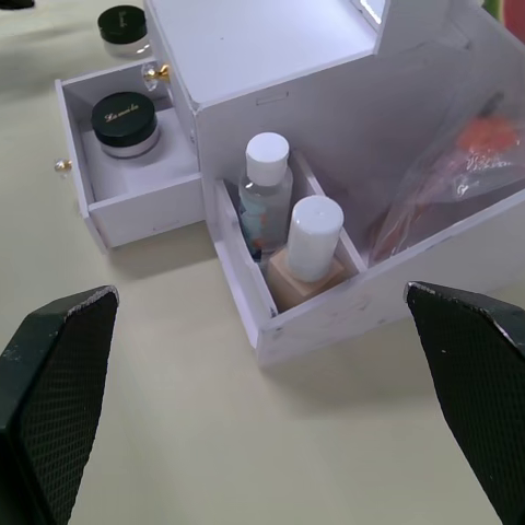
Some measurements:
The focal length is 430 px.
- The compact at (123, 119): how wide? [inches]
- 2.1 inches
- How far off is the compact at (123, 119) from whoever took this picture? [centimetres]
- 36.4 centimetres
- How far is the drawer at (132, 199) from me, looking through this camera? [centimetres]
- 31.0 centimetres
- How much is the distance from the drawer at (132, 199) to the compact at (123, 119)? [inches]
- 3.7 inches
